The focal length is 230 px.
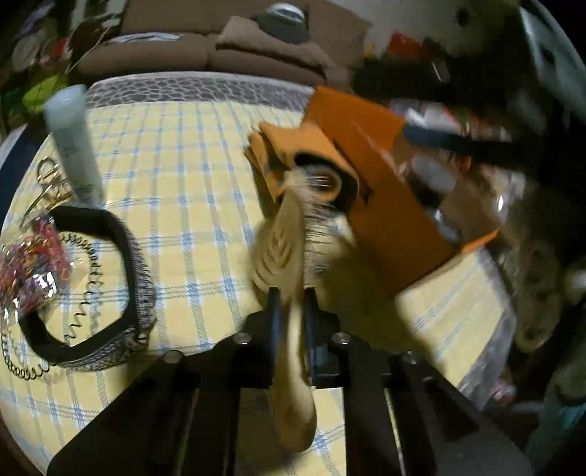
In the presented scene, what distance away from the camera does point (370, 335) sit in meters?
0.189

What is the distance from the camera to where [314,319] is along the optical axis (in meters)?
0.093

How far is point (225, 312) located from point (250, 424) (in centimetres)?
8.7

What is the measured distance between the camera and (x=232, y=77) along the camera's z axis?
43.3 cm

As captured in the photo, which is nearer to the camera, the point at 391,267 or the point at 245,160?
the point at 391,267

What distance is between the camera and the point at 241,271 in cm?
18.1

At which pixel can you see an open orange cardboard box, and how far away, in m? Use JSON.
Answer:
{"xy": [385, 176], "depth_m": 0.204}

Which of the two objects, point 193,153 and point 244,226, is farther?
point 193,153

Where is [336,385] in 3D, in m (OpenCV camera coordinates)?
(0.015, 0.051, 0.066)

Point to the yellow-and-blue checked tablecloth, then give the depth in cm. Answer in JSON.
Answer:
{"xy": [182, 183], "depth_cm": 20.9}

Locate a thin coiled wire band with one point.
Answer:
(94, 264)

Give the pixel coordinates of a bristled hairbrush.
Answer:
[289,249]

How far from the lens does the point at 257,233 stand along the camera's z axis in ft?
0.682

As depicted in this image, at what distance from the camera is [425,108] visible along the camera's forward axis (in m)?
0.559

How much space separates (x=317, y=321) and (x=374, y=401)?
4.6 centimetres

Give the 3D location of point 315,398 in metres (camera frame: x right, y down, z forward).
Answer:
(0.017, 0.121, 0.141)

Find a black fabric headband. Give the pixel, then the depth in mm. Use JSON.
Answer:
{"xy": [126, 256], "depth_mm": 119}

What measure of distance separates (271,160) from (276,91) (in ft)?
1.147

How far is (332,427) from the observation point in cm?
12.8

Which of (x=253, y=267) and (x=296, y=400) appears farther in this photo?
(x=253, y=267)

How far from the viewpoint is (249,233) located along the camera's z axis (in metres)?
0.204

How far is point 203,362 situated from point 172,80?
0.517m
